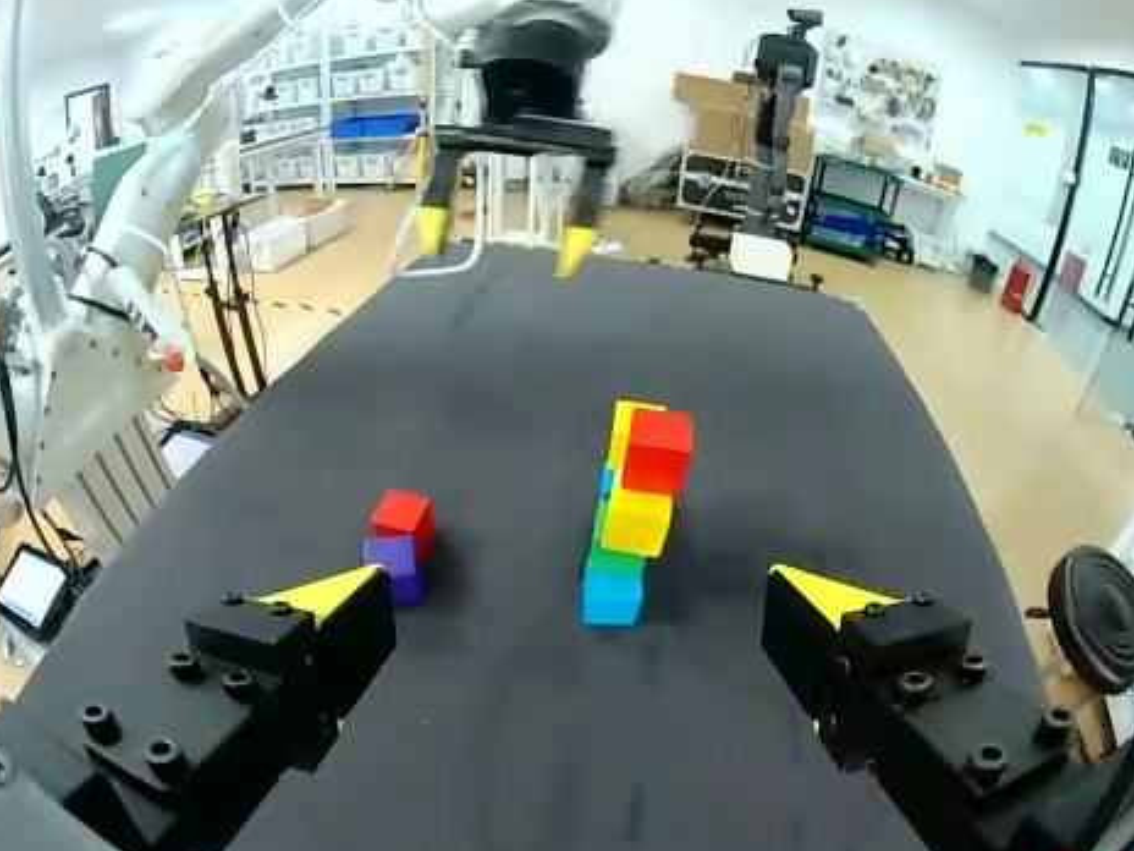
Q: If a robot used the purple cube @ (382, 551)'s position as its estimate of where the red cube @ (661, 446) is, which way would that estimate be off in the image, right or left?
A: Left.
Q: If the purple cube @ (382, 551) slid steadily rightward across the picture while the yellow cube @ (639, 519) stayed put, would their side-to-side gap shrink at first?
A: Yes.
